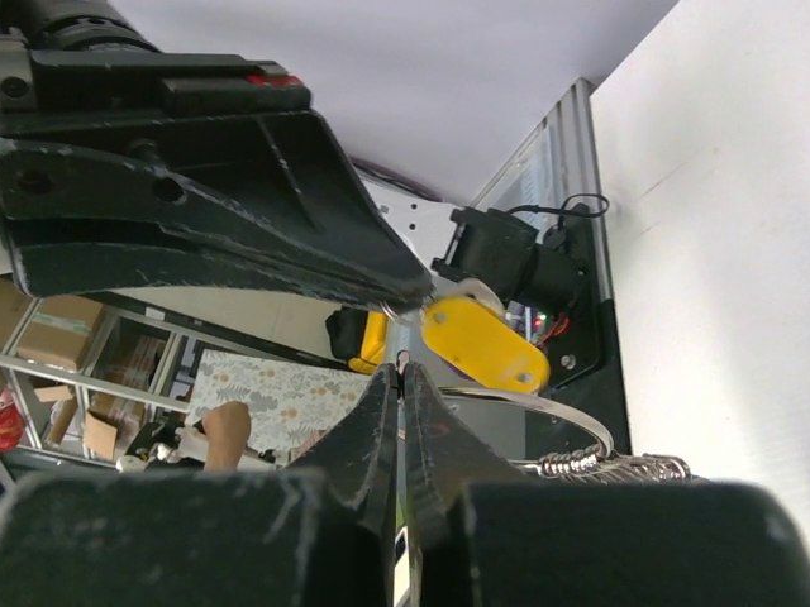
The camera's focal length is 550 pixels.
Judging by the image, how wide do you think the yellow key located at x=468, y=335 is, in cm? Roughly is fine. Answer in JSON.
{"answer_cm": 2}
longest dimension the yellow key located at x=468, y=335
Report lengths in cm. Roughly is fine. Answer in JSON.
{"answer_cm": 5}
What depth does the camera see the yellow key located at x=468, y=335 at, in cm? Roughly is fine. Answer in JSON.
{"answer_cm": 18}
